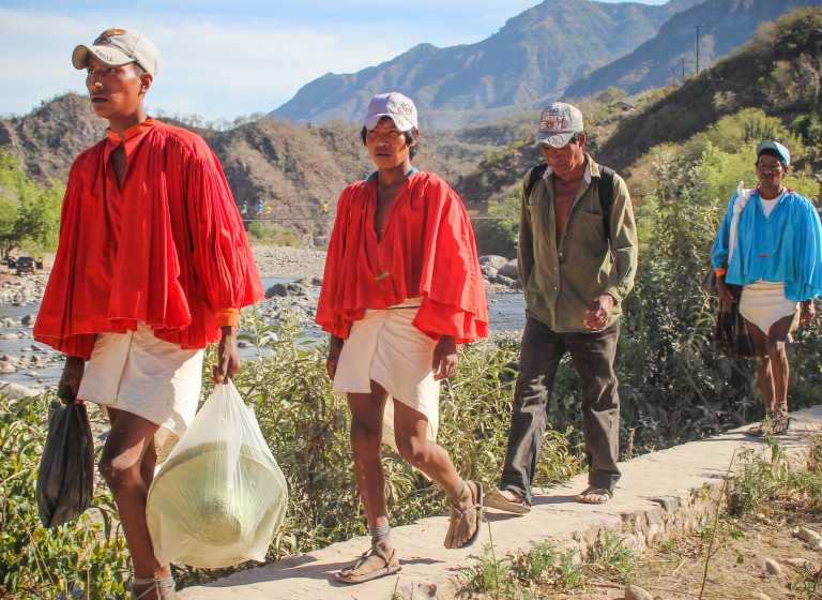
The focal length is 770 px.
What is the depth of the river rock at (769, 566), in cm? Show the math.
Opposite edges: (759, 560), (782, 573)
True size ≈ 10.5 cm
Size in pixels = √((782 - 759)² + (573 - 560)²) = 26 px
Depth = focal length × true size / size in pixels = 770 × 10.5 / 26 = 311.0 cm
